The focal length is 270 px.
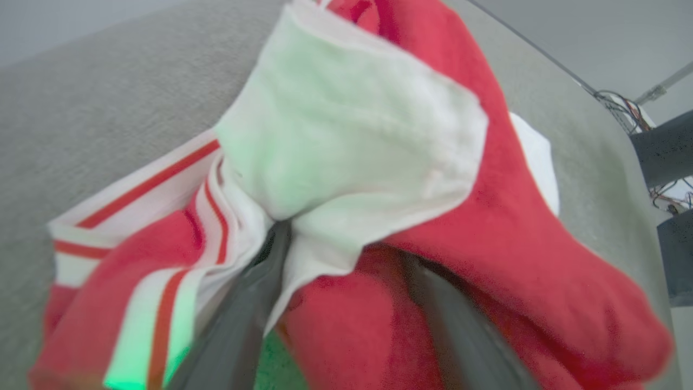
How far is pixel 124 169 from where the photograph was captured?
11.0 cm

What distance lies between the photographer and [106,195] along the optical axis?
0.336 ft

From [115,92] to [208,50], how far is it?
0.054m

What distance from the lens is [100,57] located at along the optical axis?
0.441ft

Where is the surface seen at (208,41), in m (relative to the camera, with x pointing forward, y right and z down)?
(0.157, -0.082, -0.087)

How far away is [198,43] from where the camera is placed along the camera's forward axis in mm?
155

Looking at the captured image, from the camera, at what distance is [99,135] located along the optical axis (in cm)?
11.4

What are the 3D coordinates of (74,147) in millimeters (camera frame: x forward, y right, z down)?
(109, -115, -17)

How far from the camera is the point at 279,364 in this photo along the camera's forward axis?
0.296ft

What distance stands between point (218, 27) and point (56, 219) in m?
0.136

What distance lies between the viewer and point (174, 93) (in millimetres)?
133

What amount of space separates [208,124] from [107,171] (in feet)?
0.149

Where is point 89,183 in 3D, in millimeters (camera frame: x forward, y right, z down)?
(104, -104, -2)

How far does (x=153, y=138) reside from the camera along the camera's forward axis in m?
0.119

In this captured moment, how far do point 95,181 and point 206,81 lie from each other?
0.232 ft

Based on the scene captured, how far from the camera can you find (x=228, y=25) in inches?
6.66
